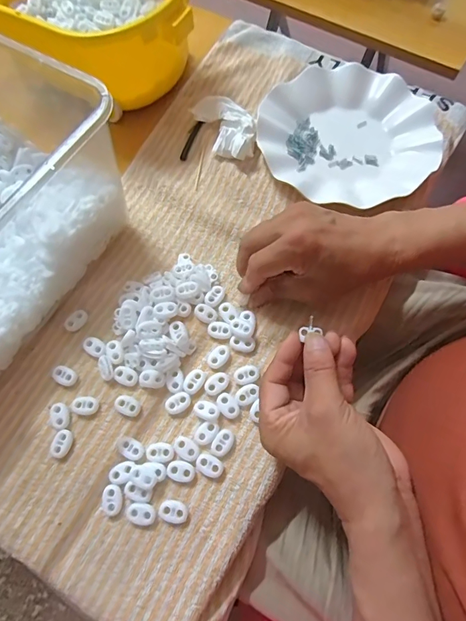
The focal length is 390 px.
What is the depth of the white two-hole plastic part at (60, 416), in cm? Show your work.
Edges: (59, 402), (59, 430)
Actual span ≈ 2.4 cm
Span in pixels = 430 - 402 = 28 px
Depth = focal length * actual span / span in pixels = 390 * 2.4 / 28 = 33.4 cm
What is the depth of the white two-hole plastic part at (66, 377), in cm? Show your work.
Edges: (52, 370), (76, 382)
Actual span ≈ 2.3 cm
Span in pixels = sqrt((76 - 52)^2 + (382 - 370)^2) = 27 px
Depth = focal length * actual span / span in pixels = 390 * 2.3 / 27 = 33.2 cm
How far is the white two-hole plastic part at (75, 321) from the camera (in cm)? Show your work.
Edges: (66, 330), (85, 311)
Actual span ≈ 2.5 cm
Span in pixels = sqrt((85 - 66)^2 + (330 - 311)^2) = 27 px
Depth = focal length * actual span / span in pixels = 390 * 2.5 / 27 = 36.1 cm
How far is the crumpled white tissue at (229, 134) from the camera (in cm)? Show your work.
Edges: (195, 120), (255, 120)
Actual span ≈ 6.5 cm
Span in pixels = 255 - 195 = 60 px
Depth = focal length * actual span / span in pixels = 390 * 6.5 / 60 = 42.2 cm
